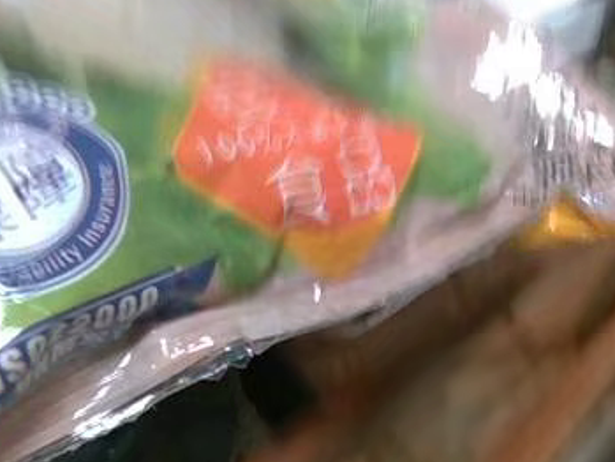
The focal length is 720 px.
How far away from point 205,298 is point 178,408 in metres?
0.01

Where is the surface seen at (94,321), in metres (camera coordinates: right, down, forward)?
(-0.022, 0.010, 0.079)

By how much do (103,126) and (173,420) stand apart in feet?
0.11

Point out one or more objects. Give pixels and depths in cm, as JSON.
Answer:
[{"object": "bag", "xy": [238, 182], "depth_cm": 8.9}]

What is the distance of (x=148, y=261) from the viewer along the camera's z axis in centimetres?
8.2

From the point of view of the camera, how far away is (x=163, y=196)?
0.08 meters

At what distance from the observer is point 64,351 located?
0.08 meters

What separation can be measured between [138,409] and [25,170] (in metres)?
0.03

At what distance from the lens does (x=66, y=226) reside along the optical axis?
80mm

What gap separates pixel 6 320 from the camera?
0.249 feet

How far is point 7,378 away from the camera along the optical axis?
0.07 metres

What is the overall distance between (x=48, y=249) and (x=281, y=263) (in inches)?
1.04

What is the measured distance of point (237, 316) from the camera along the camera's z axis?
0.280 ft

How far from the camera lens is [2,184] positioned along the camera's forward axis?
0.08 m

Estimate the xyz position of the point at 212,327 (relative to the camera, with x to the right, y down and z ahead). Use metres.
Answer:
(-0.011, 0.011, 0.083)

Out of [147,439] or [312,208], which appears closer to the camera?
[147,439]
